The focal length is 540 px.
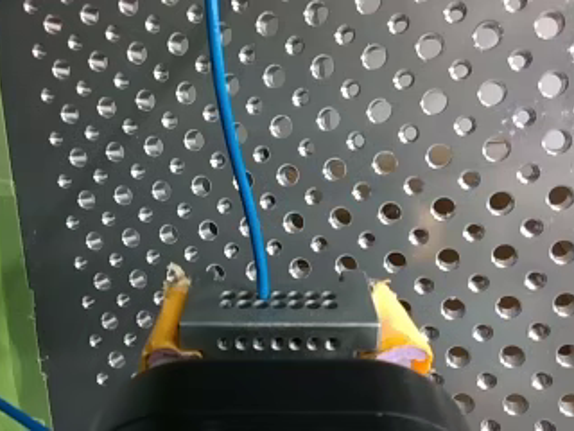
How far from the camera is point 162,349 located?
0.118 metres

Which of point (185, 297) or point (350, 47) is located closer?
point (185, 297)

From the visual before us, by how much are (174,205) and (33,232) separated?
8.1 centimetres

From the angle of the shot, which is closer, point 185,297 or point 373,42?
point 185,297

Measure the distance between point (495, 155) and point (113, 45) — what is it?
0.166m

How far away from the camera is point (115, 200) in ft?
0.821

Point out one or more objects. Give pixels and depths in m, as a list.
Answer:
- connector (278,334): 0.115 m
- table (469,180): 0.208 m

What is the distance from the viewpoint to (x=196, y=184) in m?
0.240

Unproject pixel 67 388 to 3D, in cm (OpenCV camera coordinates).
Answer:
(-11.4, 9.0, 27.6)

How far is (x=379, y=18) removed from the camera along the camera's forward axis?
20.7 centimetres

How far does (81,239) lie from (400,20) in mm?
173

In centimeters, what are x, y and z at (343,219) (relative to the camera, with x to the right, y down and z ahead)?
(2.4, 0.2, 22.7)

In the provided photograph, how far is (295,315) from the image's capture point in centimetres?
11.7

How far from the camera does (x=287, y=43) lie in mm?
217

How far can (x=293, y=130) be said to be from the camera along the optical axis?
0.223 meters

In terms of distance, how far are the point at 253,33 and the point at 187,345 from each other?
145 mm

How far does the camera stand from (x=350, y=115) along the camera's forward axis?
0.216 m

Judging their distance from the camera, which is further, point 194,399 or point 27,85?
point 27,85
